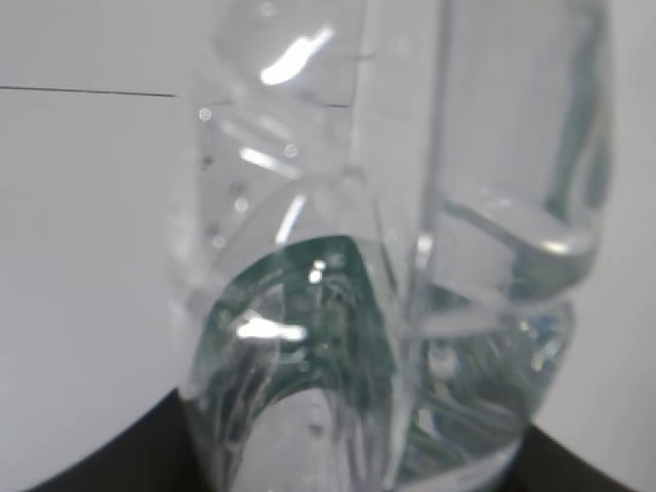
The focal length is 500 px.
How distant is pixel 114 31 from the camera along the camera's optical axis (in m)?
0.326

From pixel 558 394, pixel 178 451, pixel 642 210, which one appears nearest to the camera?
pixel 178 451

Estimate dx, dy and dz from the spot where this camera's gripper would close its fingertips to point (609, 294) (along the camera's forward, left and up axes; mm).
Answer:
(144, -144, -2)

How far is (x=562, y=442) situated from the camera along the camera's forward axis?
0.302m

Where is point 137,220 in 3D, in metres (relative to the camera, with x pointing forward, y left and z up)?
(0.320, 0.120, 0.005)

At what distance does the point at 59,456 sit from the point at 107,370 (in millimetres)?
60

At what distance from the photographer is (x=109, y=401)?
320mm

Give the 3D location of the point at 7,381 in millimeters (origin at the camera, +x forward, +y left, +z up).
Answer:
(320, 201, -96)

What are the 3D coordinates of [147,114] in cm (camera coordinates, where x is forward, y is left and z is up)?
(32.3, 11.5, 7.3)

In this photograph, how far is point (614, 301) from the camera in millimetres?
261

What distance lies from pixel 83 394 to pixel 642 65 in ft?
1.199

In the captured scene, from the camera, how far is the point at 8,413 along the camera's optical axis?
1.054 ft

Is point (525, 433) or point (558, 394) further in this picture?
point (558, 394)

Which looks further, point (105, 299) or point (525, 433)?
point (105, 299)

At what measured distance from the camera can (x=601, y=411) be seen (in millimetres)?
266

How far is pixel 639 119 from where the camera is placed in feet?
0.817

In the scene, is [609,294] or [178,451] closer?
[178,451]

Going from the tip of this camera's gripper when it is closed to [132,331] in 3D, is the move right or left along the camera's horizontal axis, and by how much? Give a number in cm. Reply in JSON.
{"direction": "left", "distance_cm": 12.6}

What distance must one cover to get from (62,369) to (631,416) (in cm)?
32.1

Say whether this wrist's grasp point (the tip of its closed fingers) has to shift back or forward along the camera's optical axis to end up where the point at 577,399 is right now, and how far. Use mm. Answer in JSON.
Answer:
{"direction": "forward", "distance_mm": 168}

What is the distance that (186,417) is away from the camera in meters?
0.082

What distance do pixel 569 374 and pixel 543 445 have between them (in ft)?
0.819

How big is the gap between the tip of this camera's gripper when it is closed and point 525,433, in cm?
4.8

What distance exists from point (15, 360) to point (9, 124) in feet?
0.487

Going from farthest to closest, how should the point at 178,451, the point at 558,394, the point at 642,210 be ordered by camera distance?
1. the point at 558,394
2. the point at 642,210
3. the point at 178,451

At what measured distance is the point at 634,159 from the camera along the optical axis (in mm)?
250

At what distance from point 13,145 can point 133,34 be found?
10.3 cm
